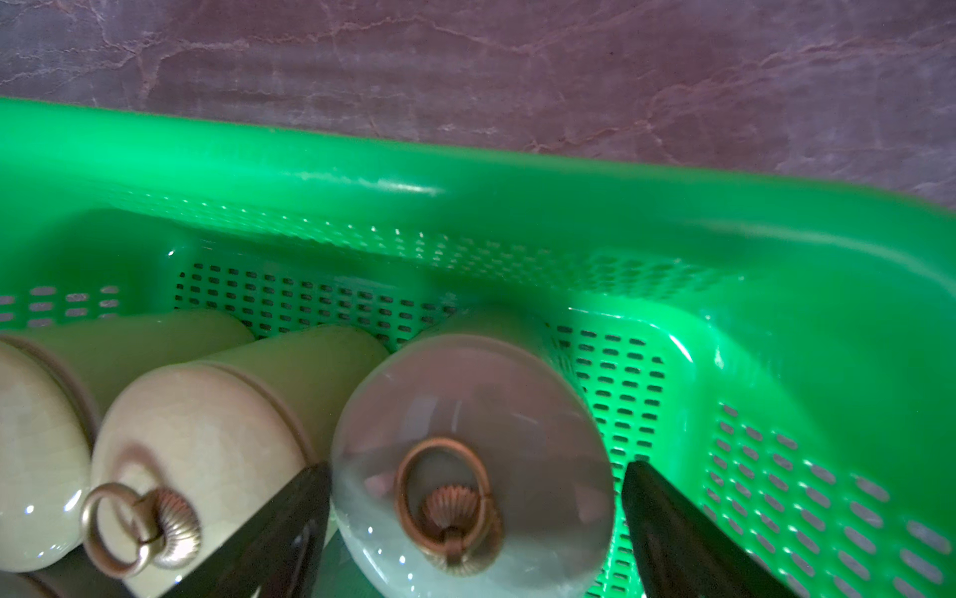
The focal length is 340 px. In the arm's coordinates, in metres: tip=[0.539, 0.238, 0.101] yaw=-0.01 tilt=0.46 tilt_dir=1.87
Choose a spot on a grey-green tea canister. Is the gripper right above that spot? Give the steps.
Grey-green tea canister: pixel (465, 409)
Spot straight below the gripper: (474, 485)
Gap right in the image ≈ 0.000 m
Gap up in the image ≈ 0.025 m
Image right, in the arm's axes = (cos(yaw), sin(yaw)) = (cos(-0.01), sin(-0.01)) = (1.000, -0.010)
Image up, in the arm's axes = (-sin(yaw), cos(yaw)) = (0.010, 1.000)
Move = gap right · image right + gap up · image up = 0.000 · (1.000, -0.010) + 0.025 · (0.010, 1.000) = (0.000, 0.025) m
Target = tip + move = (0.539, 0.238) + (0.000, 0.025) = (0.539, 0.263) m
Distance to move = √(0.000² + 0.025²) = 0.025 m
Lined up (within 0.02 m)? 0.025 ≥ 0.02, so no
